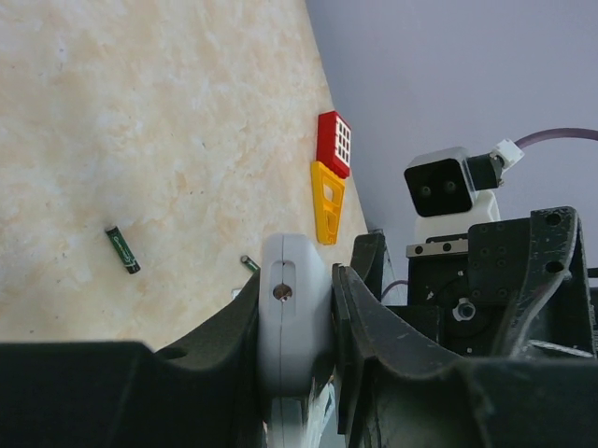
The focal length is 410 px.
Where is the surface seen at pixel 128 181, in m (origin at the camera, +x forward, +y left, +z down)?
(0.357, 0.150, -0.037)

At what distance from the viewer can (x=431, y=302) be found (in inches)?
10.61

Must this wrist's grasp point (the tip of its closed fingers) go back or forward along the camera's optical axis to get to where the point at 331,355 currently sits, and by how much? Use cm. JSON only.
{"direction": "back", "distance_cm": 4.0}

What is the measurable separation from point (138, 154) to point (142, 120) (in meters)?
0.033

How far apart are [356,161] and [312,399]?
2.500 feet

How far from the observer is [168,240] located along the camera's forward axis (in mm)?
388

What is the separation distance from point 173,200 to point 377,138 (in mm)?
509

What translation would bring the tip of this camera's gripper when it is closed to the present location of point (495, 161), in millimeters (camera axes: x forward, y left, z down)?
(120, -130, -61)

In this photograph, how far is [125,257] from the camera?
1.117 feet

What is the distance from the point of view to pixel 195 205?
42.4 centimetres

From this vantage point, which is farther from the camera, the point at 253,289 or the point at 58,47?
the point at 58,47

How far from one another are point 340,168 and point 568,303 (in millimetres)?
501

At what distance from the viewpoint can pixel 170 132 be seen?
1.333 feet

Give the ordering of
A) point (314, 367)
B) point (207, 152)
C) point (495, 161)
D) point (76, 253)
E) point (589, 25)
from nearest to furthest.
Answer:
point (314, 367)
point (495, 161)
point (76, 253)
point (207, 152)
point (589, 25)

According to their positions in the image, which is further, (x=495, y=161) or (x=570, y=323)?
(x=495, y=161)

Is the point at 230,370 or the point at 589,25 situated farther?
the point at 589,25

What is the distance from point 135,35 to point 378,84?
491 mm

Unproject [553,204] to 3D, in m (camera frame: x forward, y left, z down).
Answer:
(0.700, -0.449, -0.034)

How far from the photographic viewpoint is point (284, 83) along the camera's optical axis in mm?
608

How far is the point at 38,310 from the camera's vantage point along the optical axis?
284mm

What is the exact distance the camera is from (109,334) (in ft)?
1.073

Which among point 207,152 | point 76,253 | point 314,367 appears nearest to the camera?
point 314,367

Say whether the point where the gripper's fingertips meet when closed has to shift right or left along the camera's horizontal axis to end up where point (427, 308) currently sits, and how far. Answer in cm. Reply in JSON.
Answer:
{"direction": "right", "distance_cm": 7.9}

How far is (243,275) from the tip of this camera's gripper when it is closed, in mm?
338

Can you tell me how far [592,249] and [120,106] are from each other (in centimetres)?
77.4

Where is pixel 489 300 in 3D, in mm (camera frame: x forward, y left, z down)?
(233, -111, 44)

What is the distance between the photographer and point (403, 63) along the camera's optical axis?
724 mm
